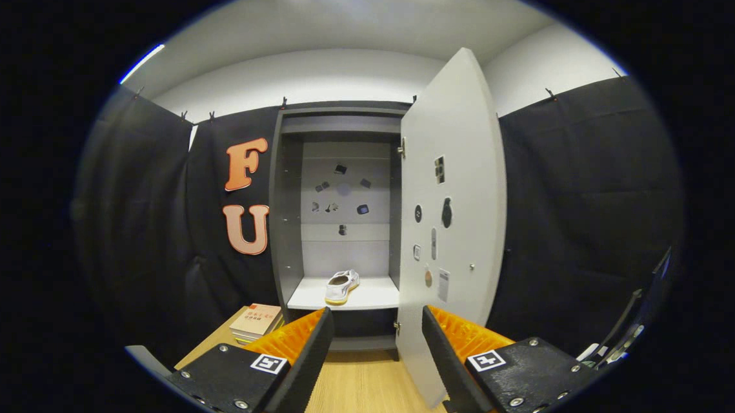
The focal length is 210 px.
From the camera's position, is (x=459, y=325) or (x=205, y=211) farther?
(x=205, y=211)

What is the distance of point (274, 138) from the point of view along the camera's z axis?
0.49m

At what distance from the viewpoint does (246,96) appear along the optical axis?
1.04 m

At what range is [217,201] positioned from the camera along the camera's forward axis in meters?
0.96

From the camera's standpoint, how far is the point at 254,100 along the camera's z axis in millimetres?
1038

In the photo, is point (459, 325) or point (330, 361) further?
point (330, 361)

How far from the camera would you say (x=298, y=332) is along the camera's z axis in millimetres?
102

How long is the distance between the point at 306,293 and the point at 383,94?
1235 millimetres

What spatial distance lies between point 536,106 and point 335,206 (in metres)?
1.26

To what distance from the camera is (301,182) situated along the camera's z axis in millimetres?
805

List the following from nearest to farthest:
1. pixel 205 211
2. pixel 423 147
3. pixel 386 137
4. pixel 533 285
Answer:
pixel 423 147
pixel 386 137
pixel 533 285
pixel 205 211

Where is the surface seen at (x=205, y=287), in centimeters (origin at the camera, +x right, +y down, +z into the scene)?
(-95.1, 50.6, 86.6)

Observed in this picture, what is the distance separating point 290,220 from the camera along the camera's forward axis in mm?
649

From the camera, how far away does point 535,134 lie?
82.8 cm

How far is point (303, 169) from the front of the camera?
81.8cm

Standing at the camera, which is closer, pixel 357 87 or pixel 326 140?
pixel 326 140

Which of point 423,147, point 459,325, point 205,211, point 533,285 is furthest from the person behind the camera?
point 205,211

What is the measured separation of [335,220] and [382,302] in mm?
406

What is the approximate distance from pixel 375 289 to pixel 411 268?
0.908 ft

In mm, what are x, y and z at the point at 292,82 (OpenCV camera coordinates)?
(-484, -920, 1066)

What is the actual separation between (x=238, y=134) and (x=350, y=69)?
0.83 m

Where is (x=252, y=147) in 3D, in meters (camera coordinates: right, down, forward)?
(-0.625, -0.377, 0.994)

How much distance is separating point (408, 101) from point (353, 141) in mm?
624
